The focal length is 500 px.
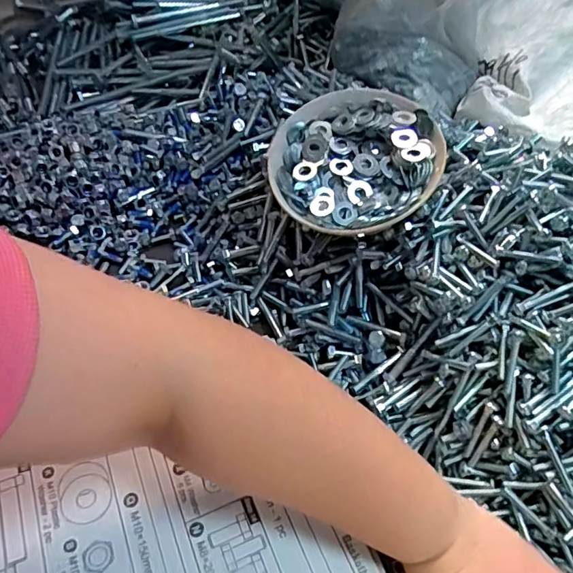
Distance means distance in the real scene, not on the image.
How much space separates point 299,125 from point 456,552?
12.93 inches

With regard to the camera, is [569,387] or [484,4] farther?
[484,4]

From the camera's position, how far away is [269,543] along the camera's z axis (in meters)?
0.311

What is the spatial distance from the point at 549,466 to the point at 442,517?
0.096 metres

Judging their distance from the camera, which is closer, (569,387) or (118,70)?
(569,387)

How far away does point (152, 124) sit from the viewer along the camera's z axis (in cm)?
54.2

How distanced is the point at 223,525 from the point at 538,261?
277mm

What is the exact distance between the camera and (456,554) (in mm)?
284

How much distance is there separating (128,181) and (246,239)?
14.8cm

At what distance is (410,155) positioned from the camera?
15.61 inches

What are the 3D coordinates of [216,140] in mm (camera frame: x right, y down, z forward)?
(-74, -153, 527)

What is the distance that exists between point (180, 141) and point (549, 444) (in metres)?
0.436

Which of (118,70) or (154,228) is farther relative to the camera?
(118,70)

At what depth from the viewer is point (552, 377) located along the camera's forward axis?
330mm

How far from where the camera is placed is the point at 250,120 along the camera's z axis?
505mm

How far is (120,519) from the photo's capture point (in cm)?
31.3

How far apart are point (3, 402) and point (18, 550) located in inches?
7.02

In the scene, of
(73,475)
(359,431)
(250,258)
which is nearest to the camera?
(359,431)

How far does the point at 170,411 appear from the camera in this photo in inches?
8.63

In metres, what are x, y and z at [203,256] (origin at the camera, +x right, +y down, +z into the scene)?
(-0.080, -0.028, 0.479)

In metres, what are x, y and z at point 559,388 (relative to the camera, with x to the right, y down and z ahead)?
(0.180, 0.067, 0.330)

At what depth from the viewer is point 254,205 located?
1.562 feet

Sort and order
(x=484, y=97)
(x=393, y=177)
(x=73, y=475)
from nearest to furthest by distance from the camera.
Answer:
(x=73, y=475) < (x=393, y=177) < (x=484, y=97)
